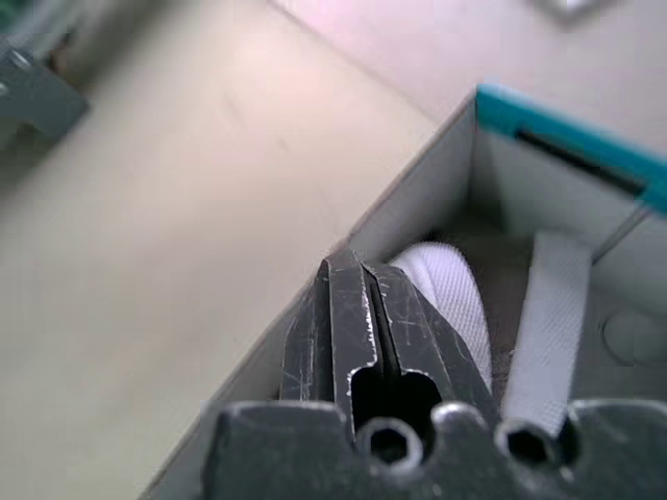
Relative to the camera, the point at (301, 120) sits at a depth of 11.4in.
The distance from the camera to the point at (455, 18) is 11.4in.
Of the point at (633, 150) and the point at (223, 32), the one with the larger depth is the point at (223, 32).
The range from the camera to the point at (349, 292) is 2.9in.
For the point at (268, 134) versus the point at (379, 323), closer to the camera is the point at (379, 323).
